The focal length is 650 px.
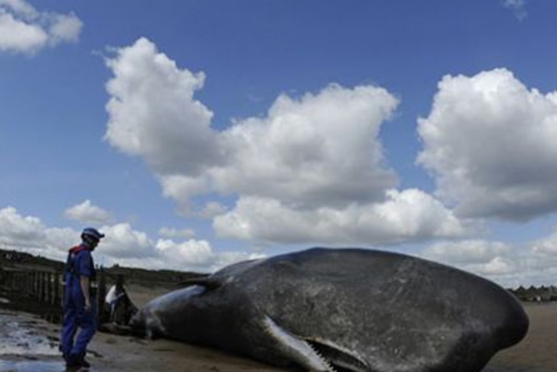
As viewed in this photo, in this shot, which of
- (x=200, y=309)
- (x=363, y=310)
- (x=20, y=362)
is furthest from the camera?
(x=200, y=309)

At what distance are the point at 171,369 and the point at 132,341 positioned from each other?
307 cm

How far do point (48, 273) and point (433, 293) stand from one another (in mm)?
18151

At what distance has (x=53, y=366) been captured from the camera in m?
8.71

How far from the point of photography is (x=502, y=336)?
9.83 metres

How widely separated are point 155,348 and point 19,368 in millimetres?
3957

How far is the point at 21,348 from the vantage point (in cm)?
997

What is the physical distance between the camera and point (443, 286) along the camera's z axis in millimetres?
10248

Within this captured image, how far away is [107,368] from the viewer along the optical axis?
9.19 meters

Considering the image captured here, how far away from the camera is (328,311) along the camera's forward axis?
34.9ft

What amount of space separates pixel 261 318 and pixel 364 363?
212cm

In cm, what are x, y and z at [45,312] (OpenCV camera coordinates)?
(-696, 379, 1913)

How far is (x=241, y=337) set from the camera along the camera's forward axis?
11548mm

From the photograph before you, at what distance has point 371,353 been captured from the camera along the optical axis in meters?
9.88

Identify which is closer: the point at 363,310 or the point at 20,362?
the point at 20,362

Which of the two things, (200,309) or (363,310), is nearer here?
(363,310)

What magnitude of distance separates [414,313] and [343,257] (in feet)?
6.09

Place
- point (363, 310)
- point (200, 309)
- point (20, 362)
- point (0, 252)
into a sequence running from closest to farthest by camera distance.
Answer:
1. point (20, 362)
2. point (363, 310)
3. point (200, 309)
4. point (0, 252)

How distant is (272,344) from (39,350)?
3760 millimetres

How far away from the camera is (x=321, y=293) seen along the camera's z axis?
10880mm

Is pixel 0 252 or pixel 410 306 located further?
pixel 0 252

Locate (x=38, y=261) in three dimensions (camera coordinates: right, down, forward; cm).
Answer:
(-2024, 641, 5385)

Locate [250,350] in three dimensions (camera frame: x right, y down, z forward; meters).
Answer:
(-0.50, 2.88, 11.43)
